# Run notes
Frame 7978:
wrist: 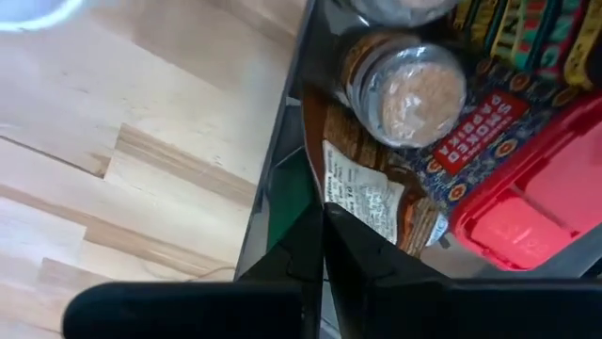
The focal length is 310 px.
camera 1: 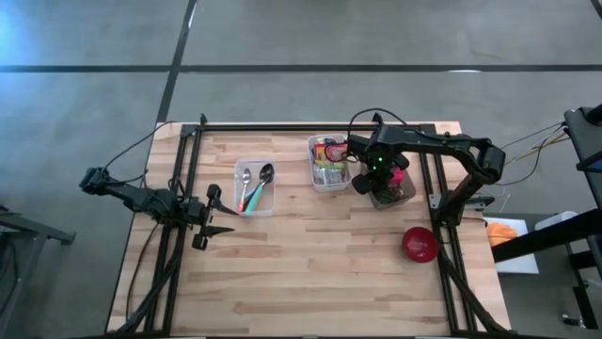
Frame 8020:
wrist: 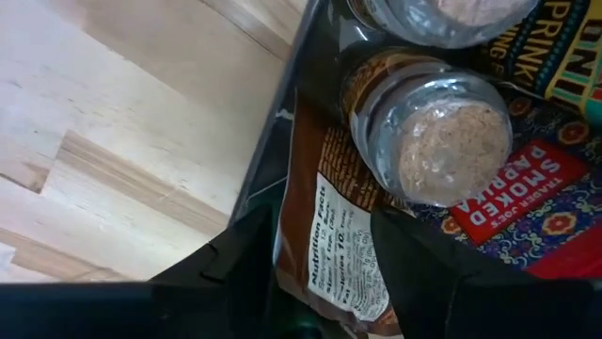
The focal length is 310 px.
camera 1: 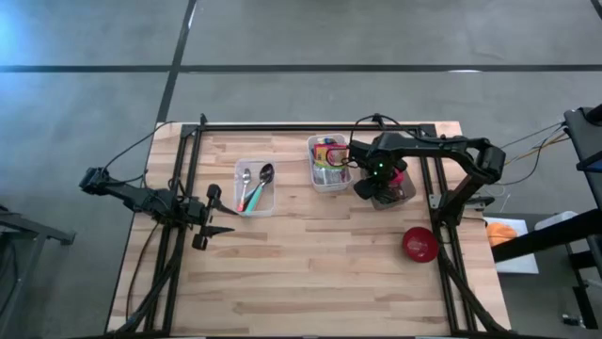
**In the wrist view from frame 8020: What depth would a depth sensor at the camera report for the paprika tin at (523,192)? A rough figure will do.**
I'd say 9 cm.

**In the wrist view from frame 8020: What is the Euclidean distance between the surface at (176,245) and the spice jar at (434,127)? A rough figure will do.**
About 15 cm.

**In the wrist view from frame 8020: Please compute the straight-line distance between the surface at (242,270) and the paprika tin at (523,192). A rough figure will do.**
It's about 8 cm.

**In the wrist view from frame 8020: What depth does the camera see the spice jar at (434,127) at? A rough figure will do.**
7 cm, roughly.

